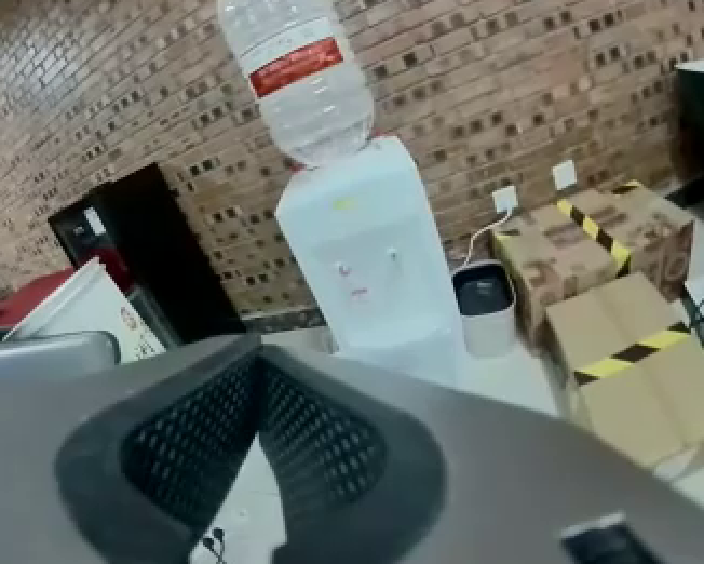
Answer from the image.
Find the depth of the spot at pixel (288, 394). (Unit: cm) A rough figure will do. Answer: In camera coordinates, the spot at pixel (288, 394) has a depth of 10 centimetres.
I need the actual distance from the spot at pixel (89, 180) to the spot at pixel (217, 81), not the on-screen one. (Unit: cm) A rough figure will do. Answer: The real-world distance between the spot at pixel (89, 180) and the spot at pixel (217, 81) is approximately 93 centimetres.
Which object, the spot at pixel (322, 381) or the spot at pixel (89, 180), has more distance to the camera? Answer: Seen from the camera, of the spot at pixel (322, 381) and the spot at pixel (89, 180) the further one is the spot at pixel (89, 180).
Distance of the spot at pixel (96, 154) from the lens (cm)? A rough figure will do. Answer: The estimated depth of the spot at pixel (96, 154) from the camera is 115 centimetres.
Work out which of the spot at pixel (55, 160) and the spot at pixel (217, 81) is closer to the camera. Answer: Of the two, the spot at pixel (55, 160) and the spot at pixel (217, 81), the one nearest the camera is the spot at pixel (217, 81).
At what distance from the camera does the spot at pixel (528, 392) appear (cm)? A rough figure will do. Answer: The distance from the camera to the spot at pixel (528, 392) is 103 centimetres.
